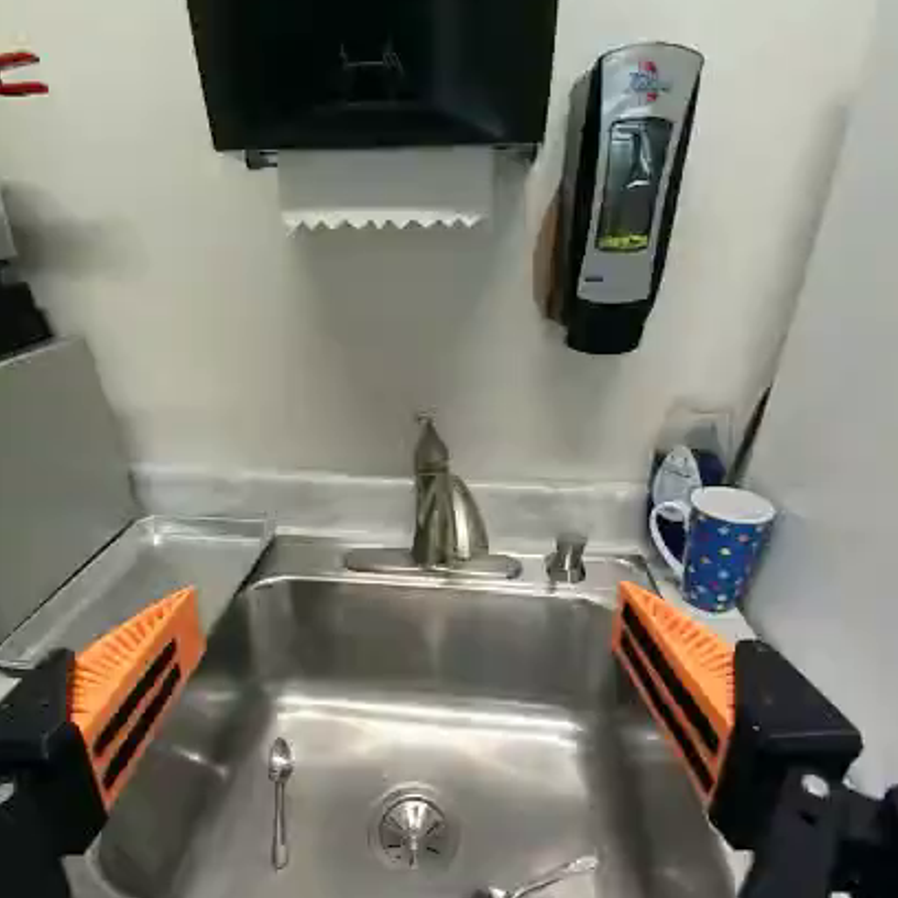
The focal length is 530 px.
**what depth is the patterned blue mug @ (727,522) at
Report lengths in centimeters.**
60.8 cm.

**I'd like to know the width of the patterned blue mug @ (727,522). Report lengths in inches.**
5.5 in.

